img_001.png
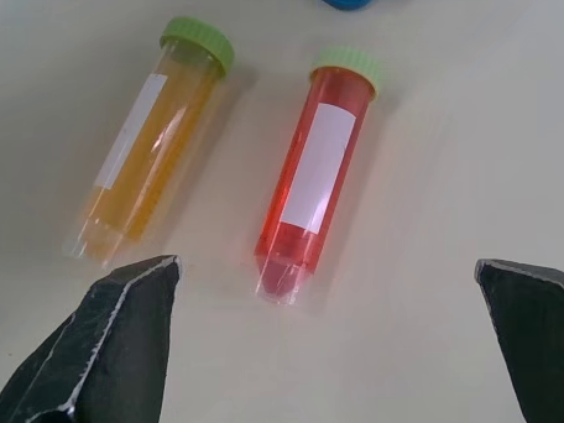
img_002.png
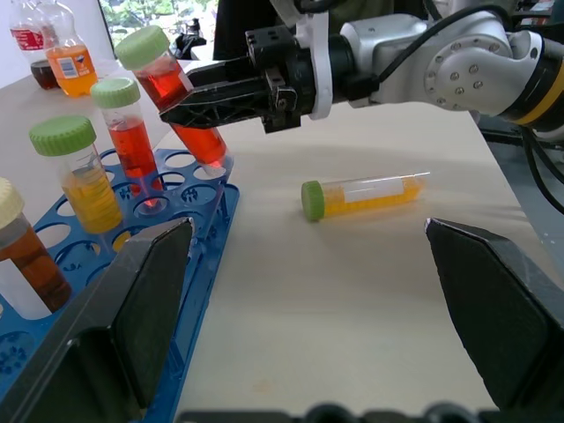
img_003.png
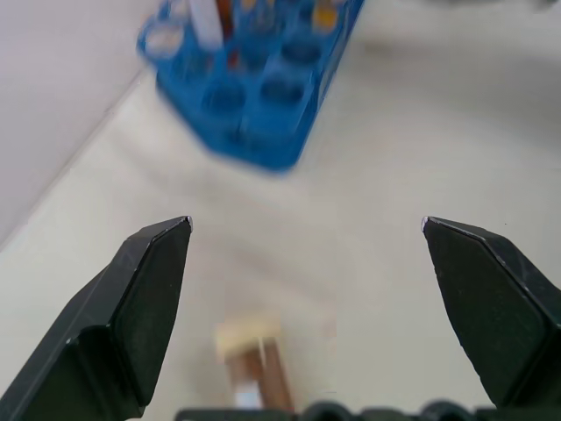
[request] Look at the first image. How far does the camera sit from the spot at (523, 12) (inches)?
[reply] 11.0
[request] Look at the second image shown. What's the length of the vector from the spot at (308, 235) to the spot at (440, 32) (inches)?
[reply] 7.0
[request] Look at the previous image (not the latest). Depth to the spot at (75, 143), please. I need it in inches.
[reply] 8.1
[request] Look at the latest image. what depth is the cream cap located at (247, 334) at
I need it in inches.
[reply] 7.3
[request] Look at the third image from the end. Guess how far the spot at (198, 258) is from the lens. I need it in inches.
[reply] 9.0
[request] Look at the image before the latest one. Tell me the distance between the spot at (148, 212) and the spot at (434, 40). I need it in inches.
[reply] 9.1
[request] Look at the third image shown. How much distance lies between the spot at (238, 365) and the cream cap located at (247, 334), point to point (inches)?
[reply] 0.6
